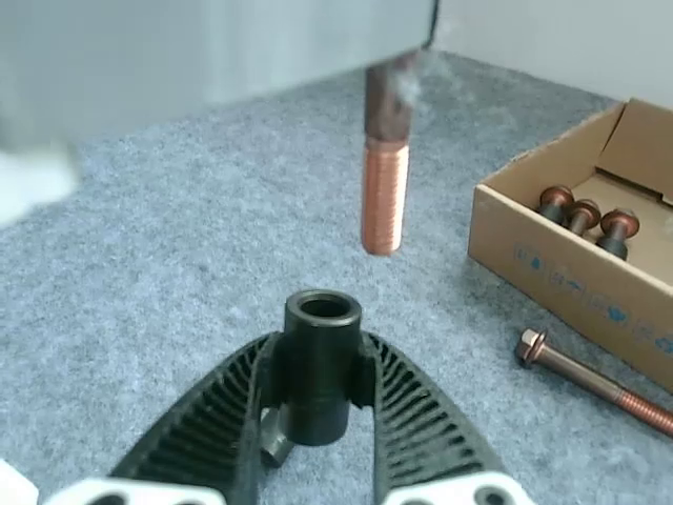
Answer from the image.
Question: Any idea how wide the copper bolt @ [583, 213] is?
Answer: Roughly 2.2 centimetres.

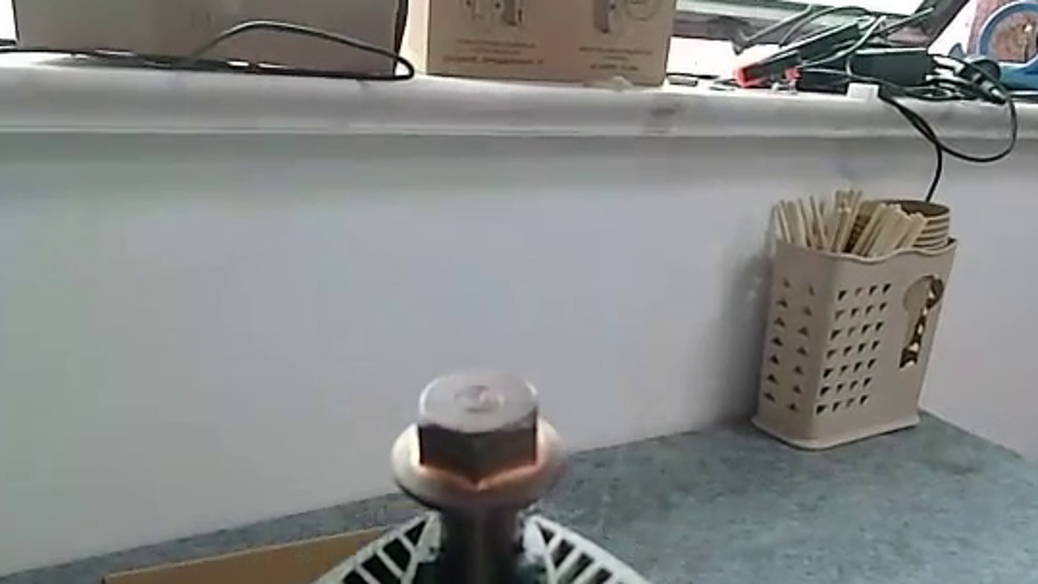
Question: Any idea how wide the bolt @ [474, 419] is?
Answer: Roughly 1.4 centimetres.

